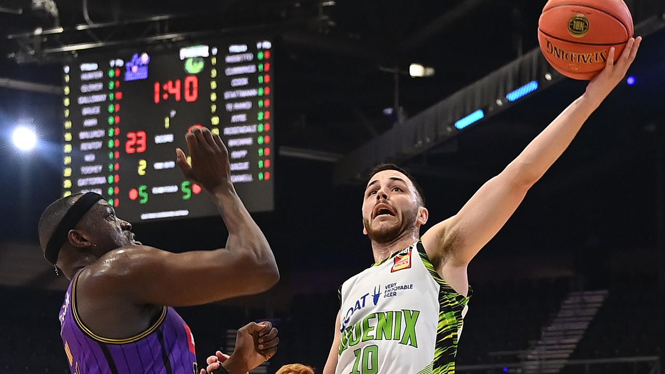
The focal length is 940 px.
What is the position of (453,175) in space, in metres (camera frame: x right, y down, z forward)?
(1.97, -0.19, 15.30)

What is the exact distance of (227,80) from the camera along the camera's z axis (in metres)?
7.84

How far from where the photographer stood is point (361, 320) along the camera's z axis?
3.30 meters

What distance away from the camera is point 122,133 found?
7988mm

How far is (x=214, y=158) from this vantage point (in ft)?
9.24

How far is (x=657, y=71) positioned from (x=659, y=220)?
256 centimetres

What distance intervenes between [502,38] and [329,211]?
201 inches

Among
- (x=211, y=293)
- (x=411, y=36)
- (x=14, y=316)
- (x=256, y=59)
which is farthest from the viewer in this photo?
(x=14, y=316)

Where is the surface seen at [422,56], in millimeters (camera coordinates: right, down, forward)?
(1110, -1603, 11625)

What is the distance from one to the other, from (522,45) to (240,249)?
949 centimetres

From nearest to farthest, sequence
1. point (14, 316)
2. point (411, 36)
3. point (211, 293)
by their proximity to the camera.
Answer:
point (211, 293)
point (411, 36)
point (14, 316)

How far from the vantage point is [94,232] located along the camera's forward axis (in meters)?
3.01

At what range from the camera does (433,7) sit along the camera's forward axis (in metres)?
11.1

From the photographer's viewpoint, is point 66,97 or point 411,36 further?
point 411,36

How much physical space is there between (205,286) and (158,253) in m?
0.19

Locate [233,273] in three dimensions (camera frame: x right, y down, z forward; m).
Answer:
(-0.29, 0.25, 2.74)

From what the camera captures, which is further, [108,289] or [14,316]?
[14,316]

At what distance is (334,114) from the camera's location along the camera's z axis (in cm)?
1350

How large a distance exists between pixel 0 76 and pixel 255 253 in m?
10.0

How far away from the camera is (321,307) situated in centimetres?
1512

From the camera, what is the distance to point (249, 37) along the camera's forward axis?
312 inches

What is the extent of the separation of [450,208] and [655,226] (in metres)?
3.40
